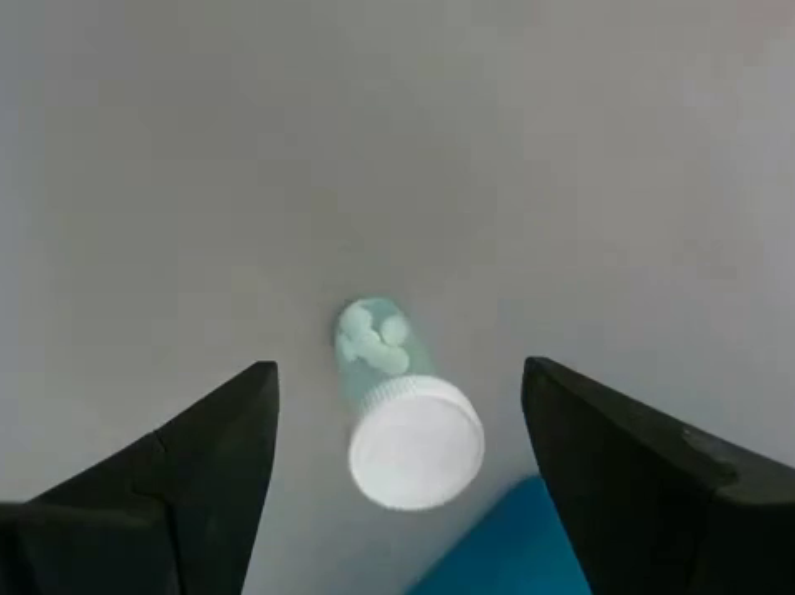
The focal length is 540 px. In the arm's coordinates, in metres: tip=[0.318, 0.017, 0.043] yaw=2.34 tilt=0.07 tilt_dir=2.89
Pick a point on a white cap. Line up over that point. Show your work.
White cap: pixel (418, 442)
Going straight down, the gripper lands at: (412, 387)
Offset right in the picture ≈ -0.001 m
Offset up in the picture ≈ -0.005 m
Picture right, in the arm's axes = (cos(yaw), sin(yaw)) = (cos(2.34), sin(2.34)) = (-0.696, 0.718)
Picture up, in the arm's axes = (-sin(yaw), cos(yaw)) = (-0.718, -0.696)
Move = offset right × picture right + offset up × picture up = -0.001 × (-0.696, 0.718) + (-0.005) × (-0.718, -0.696) = (0.004, 0.003) m
Goal = tip + move = (0.318, 0.017) + (0.004, 0.003) = (0.322, 0.020) m
Distance to move = √(0.004² + 0.003²) = 0.005 m
Lined up already (within 0.02 m)? 0.005 < 0.02, so yes
